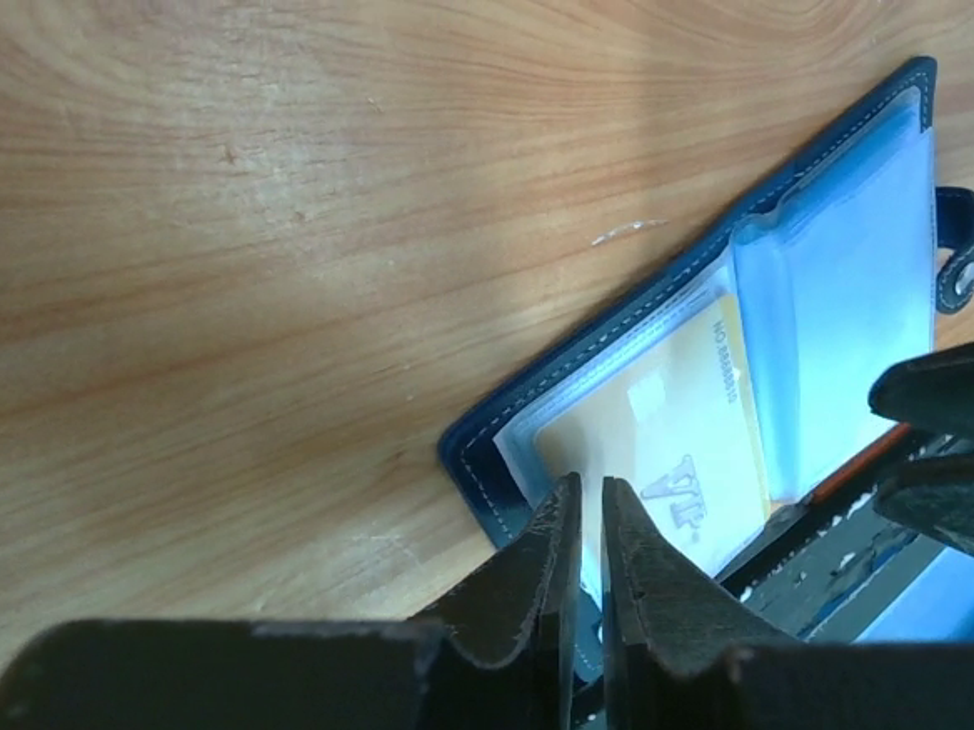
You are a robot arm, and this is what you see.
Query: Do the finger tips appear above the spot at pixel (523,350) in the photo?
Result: No.
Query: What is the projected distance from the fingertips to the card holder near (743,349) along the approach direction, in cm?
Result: 3.5 centimeters more.
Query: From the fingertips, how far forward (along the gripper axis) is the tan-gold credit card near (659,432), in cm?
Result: Approx. 1.6 centimeters.
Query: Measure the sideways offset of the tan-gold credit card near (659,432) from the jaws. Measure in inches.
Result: 0.6 inches right to line up with the tan-gold credit card near (659,432).
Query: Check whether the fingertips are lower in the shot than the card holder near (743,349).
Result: Yes.
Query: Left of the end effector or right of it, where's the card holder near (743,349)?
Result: My answer: right.
